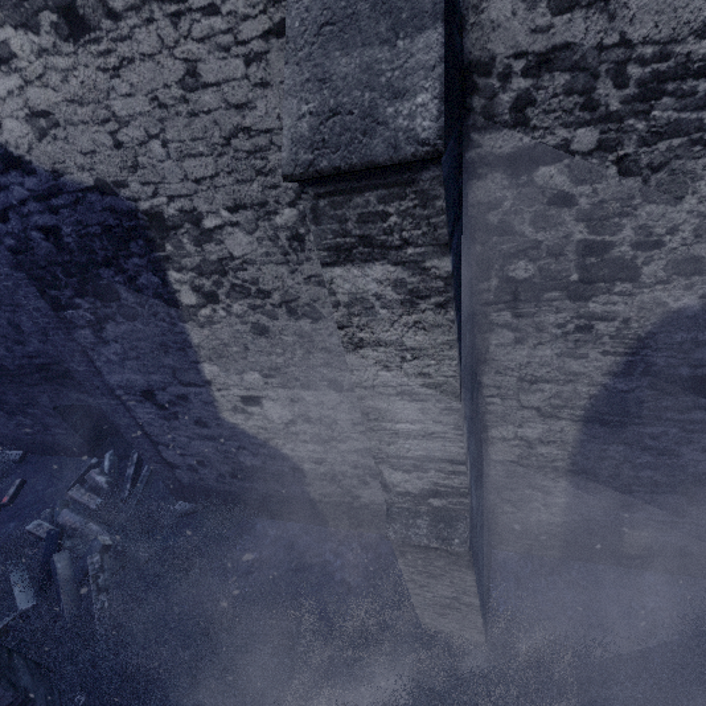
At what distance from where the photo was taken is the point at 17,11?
275cm

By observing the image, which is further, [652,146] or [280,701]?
[280,701]

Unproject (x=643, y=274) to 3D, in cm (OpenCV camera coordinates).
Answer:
(184, -49, 260)

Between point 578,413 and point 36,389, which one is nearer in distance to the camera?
point 578,413

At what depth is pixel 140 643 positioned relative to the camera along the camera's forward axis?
5220 millimetres

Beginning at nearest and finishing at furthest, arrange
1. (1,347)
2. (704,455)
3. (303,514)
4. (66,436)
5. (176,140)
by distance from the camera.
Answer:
1. (176,140)
2. (704,455)
3. (303,514)
4. (1,347)
5. (66,436)

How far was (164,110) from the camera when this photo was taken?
9.39 feet

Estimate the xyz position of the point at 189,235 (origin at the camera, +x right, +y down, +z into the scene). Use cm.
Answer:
(-129, -93, 344)

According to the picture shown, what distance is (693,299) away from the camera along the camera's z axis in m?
2.60

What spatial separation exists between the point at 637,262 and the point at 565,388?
3.67 ft

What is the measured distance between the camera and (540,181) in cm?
245

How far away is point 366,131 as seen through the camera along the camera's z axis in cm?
166

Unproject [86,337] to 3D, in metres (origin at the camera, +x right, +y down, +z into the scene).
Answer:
(-2.86, -0.16, 4.69)

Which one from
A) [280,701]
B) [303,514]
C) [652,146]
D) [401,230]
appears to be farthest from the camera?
[303,514]

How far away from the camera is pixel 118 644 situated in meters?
4.86

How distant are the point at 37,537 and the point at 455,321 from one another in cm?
731

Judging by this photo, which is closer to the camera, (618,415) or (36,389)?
(618,415)

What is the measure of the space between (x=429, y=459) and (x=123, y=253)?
3.11 metres

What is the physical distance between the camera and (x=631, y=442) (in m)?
3.43

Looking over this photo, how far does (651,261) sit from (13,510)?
32.5 ft

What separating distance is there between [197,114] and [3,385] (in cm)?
695

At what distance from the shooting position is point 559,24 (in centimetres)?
201

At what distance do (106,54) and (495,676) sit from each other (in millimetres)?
5675
